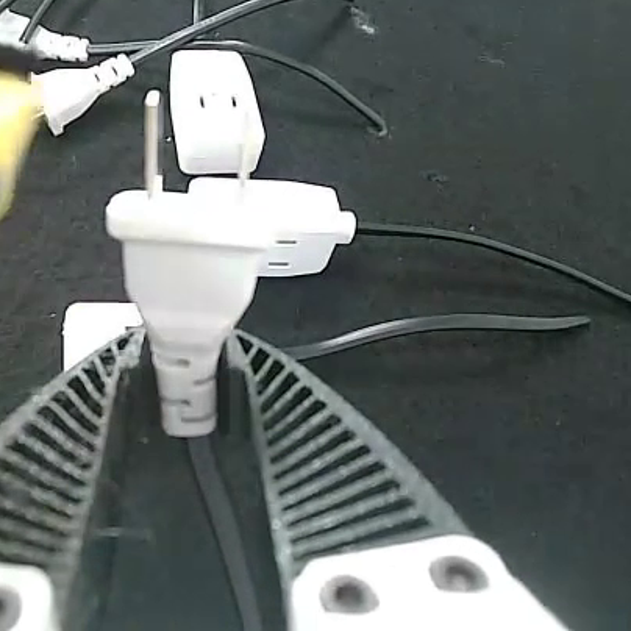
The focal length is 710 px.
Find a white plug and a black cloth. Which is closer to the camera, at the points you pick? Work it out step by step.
White plug: at (192, 249), depth: about 10.7 cm
Black cloth: at (564, 114), depth: about 31.1 cm
Depths: 10.7 < 31.1
Closer to the camera: white plug
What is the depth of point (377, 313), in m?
0.242
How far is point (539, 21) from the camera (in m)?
0.344
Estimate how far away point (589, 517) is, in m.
0.215
